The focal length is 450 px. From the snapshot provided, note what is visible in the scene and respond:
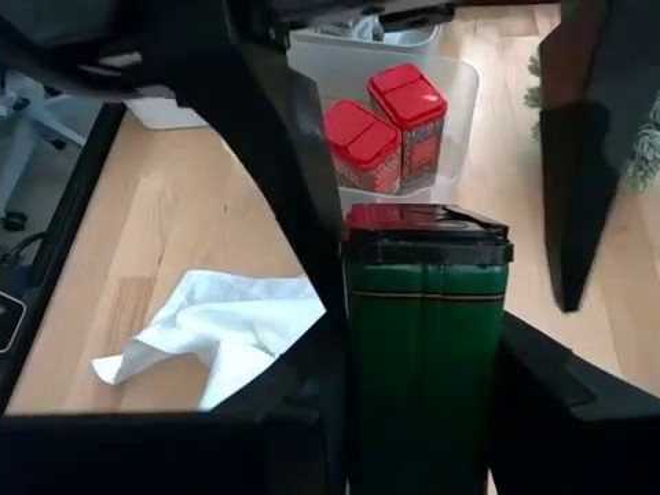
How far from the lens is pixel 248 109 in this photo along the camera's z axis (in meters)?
0.103

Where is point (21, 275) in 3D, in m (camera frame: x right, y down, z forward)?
(-0.267, 0.025, 0.405)

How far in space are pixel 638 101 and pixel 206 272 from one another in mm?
361

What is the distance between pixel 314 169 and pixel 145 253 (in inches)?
13.71

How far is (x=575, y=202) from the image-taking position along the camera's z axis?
0.098m

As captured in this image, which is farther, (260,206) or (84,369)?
(260,206)

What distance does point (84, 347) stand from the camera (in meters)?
0.384

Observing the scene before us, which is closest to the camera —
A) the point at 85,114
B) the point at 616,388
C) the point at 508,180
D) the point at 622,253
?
the point at 616,388

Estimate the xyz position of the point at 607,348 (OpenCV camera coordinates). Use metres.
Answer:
(0.210, 0.077, 0.323)

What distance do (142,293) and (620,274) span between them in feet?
1.333

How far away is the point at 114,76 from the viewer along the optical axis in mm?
107

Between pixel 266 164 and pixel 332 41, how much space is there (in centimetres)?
36.1

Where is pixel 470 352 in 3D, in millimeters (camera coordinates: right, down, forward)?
(24, 18, 75)

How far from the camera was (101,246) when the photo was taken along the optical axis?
1.418 ft

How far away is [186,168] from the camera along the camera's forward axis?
468 millimetres

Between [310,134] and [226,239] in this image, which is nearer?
[310,134]

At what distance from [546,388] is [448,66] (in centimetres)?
41.1

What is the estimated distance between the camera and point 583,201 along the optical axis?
9.8 cm

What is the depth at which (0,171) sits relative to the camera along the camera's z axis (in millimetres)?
1590

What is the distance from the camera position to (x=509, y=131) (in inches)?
17.24

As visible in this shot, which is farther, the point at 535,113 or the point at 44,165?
the point at 44,165

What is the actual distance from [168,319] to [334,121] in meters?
0.192

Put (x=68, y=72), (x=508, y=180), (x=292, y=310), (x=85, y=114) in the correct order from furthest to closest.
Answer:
(x=85, y=114) → (x=508, y=180) → (x=292, y=310) → (x=68, y=72)
